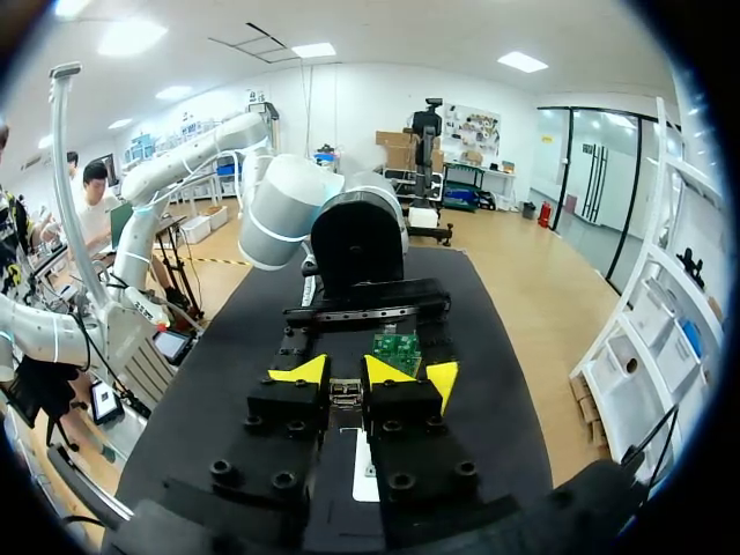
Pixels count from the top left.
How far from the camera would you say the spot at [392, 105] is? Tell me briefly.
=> The depth of the spot at [392, 105] is 329.4 centimetres.
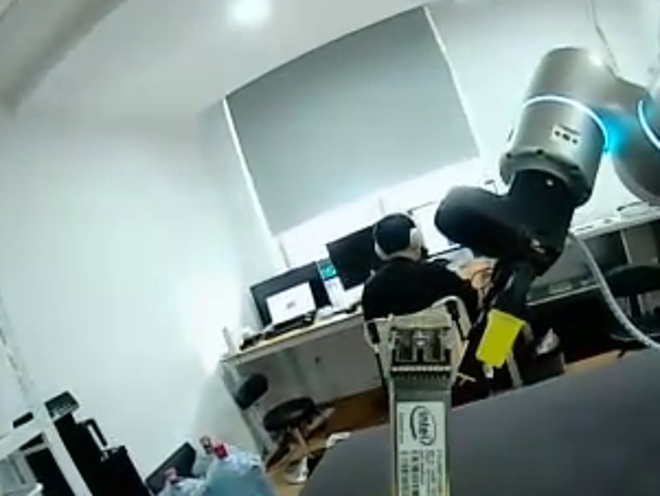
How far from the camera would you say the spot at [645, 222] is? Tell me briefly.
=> The depth of the spot at [645, 222] is 228.0 centimetres.
